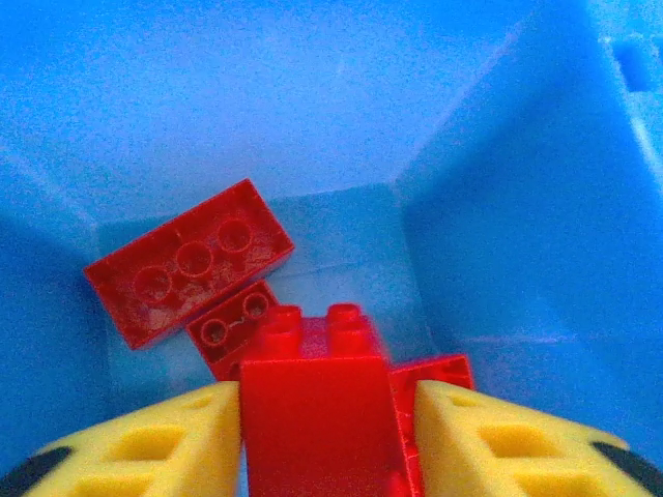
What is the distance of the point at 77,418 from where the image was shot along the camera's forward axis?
0.125 metres

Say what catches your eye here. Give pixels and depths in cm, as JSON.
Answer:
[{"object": "red brick", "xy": [316, 425], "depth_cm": 8.5}]

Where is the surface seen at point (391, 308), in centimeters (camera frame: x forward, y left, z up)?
(17.1, -2.7, -2.4)

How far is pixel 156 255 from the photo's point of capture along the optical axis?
0.143 metres

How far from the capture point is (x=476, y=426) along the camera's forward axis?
68 mm

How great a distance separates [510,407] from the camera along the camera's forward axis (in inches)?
2.96

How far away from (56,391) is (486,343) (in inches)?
5.37

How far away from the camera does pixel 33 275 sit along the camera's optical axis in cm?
11.9

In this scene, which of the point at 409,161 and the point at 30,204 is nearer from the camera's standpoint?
the point at 30,204

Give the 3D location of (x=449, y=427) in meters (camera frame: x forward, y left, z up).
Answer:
(0.071, -0.022, -0.031)

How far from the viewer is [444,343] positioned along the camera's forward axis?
16.3 cm

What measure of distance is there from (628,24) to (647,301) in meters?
0.058

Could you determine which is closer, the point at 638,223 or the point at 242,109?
the point at 638,223

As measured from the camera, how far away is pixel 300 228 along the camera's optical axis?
0.172m

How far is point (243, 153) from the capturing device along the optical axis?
13.4 centimetres

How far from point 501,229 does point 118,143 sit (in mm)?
114

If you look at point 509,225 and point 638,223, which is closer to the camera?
point 638,223

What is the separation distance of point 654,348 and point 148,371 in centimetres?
15.0
